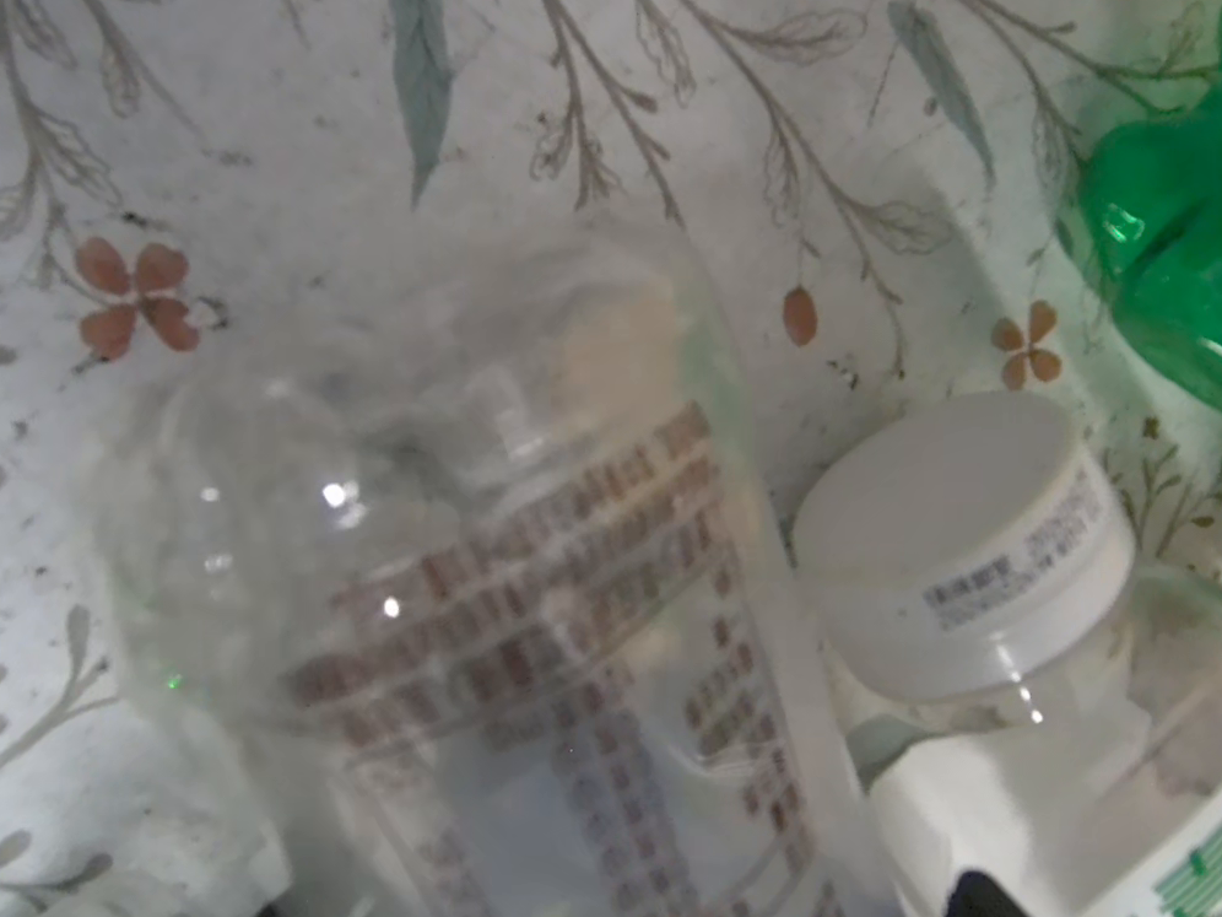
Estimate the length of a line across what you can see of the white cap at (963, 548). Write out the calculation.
Actual span ~ 3.8 cm
Edge pixels: (821, 632), (1103, 467)
Apparent span = sqrt((1103 - 821)**2 + (632 - 467)**2) = 327 px
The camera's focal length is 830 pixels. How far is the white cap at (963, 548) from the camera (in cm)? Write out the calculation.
Depth = focal length * actual span / apparent span = 830 * 3.8 / 327 = 9.6 cm
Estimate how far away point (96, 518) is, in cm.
10.6
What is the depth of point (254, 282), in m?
0.11
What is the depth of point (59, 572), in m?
0.11
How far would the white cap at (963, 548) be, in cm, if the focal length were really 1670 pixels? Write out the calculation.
Depth = focal length * actual span / apparent span = 1670 * 3.8 / 327 = 19.4 cm
